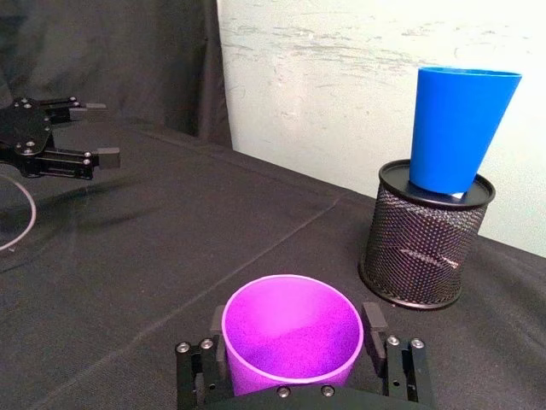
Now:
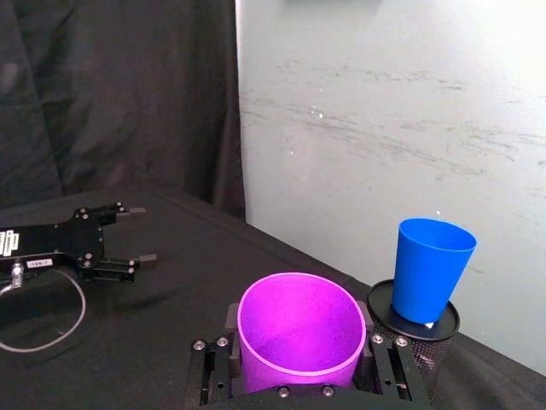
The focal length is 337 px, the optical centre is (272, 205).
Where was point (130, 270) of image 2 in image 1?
[86, 161]
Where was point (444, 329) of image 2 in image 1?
[476, 198]
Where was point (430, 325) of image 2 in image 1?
[457, 196]
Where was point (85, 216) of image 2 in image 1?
[28, 106]
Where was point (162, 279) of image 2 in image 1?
[136, 199]
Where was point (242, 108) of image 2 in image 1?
[224, 40]
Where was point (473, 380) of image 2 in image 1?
[502, 275]
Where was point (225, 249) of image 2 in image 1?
[209, 172]
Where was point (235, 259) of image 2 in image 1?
[220, 179]
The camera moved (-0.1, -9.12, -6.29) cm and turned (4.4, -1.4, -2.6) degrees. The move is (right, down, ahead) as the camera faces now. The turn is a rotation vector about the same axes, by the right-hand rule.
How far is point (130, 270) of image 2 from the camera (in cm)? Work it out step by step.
Match in image 1: (86, 161)
Lens distortion: small
With the camera's turn undone = (86, 161) rotated by (-4.4, 1.4, 2.6) degrees = (100, 179)
Shift in y = 179 − 270 = -91 px
Pixels from centre = 179 − 205 = -26 px
Depth = (focal length × move down − pixels from centre × move ahead) ÷ shift = (337 × (-9.12) − (-26) × (-6.29)) ÷ (-91) = (-3073.44 − 163.54) ÷ (-91) = -3236.98 ÷ (-91) = 35.6 cm
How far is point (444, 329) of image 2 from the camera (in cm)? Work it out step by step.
Match in image 1: (476, 198)
Lens distortion: small
With the camera's turn undone = (476, 198) rotated by (-4.4, 1.4, 2.6) degrees = (487, 234)
Shift in y = 234 − 329 = -95 px
Pixels from centre = 234 − 205 = 29 px
Depth = (focal length × move down − pixels from centre × move ahead) ÷ shift = (337 × (-9.12) − 29 × (-6.29)) ÷ (-95) = (-3073.44 − (-182.41)) ÷ (-95) = -2891.03 ÷ (-95) = 30.4 cm
